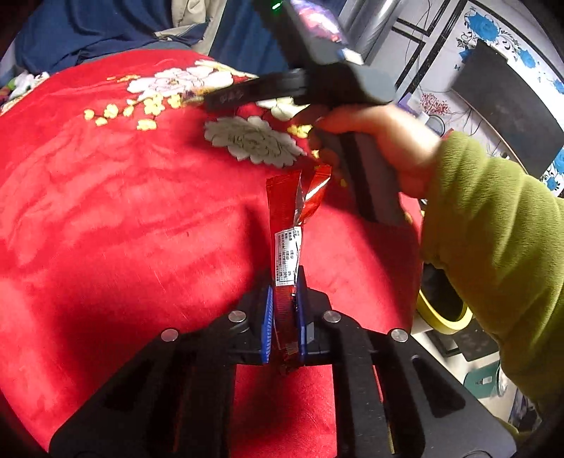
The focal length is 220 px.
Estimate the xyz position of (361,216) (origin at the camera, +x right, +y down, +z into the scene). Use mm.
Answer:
(73, -7, 190)

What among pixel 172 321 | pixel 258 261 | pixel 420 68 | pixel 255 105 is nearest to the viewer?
pixel 172 321

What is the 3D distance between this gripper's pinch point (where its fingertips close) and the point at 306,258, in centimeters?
2.3

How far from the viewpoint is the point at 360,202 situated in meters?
0.180

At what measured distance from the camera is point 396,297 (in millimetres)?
156

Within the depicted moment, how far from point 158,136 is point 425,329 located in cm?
46.3

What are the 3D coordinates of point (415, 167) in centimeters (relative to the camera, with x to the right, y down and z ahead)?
(9.7, -4.1, 13.3)

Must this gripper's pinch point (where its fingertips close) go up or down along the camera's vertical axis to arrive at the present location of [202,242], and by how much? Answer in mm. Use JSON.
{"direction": "up", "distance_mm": 24}

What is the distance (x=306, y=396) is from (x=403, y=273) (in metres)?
0.138

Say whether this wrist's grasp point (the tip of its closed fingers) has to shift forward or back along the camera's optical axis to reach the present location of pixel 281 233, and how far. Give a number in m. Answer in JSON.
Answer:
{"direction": "back", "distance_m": 0.022}

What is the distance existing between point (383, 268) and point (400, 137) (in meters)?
0.104

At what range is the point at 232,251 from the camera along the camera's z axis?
127 millimetres

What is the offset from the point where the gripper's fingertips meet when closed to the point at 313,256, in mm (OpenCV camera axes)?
(21, -13, 14)

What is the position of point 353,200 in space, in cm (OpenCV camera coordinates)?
(6.9, -2.4, 20.3)

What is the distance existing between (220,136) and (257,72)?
74.12 inches

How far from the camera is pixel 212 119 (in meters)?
0.222

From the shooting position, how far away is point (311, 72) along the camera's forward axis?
0.112 metres

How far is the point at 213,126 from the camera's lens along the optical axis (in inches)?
8.42

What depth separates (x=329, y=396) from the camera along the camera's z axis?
91 millimetres

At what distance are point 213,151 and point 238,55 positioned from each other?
1765 millimetres

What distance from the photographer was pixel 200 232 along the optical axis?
12.6 cm

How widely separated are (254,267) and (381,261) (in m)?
0.109

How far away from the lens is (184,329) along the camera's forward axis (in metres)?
0.092

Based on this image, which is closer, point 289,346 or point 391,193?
point 289,346

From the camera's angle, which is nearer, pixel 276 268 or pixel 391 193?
pixel 276 268

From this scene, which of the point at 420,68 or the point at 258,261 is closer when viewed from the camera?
the point at 258,261

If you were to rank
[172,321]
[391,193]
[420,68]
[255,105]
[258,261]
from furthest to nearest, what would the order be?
[420,68] > [255,105] > [391,193] > [258,261] > [172,321]
